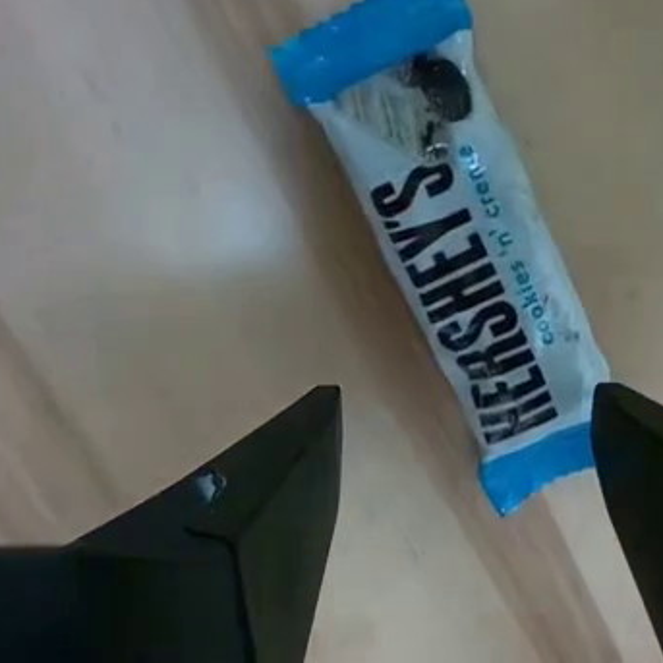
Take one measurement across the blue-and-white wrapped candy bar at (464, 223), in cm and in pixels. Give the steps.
Real size ≈ 9.3 cm
Opposite edges: (354, 4), (587, 468)
Apparent size = √((587 - 354)² + (468 - 4)²) = 519 px
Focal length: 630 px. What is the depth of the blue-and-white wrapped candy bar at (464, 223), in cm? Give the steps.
Depth = focal length · real size / apparent size = 630 · 9.3 / 519 = 11.3 cm
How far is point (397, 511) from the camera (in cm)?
12.8
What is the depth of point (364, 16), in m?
0.104
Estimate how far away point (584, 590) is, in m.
0.134
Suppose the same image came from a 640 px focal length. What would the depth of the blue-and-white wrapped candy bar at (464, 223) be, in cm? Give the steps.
Depth = focal length · real size / apparent size = 640 · 9.3 / 519 = 11.5 cm
